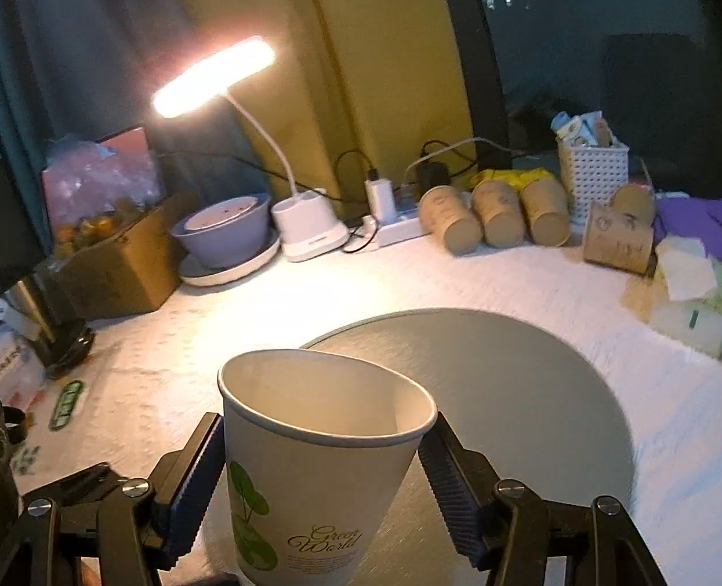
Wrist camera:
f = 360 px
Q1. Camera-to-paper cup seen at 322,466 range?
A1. 0.08 m.

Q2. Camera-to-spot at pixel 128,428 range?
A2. 0.28 m.

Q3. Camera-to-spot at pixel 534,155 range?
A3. 0.54 m.

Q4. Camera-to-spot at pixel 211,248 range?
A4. 0.49 m.

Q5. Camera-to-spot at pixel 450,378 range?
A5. 0.27 m.

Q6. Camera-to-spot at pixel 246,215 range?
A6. 0.48 m.

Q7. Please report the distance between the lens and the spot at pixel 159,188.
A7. 0.53 m.

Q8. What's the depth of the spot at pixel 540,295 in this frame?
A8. 0.34 m.

